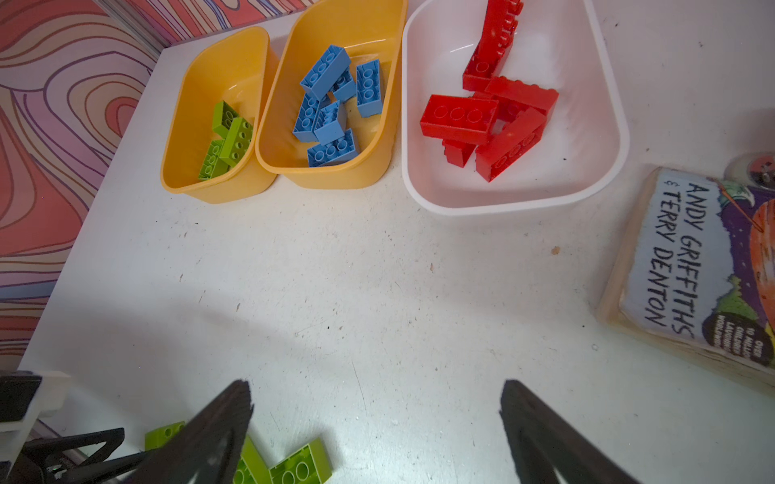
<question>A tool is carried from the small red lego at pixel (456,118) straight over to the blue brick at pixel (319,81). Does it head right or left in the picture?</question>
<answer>left</answer>
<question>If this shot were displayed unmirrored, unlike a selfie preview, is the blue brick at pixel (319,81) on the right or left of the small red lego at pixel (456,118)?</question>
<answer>left</answer>
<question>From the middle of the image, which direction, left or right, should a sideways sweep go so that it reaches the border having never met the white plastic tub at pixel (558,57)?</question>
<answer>left</answer>
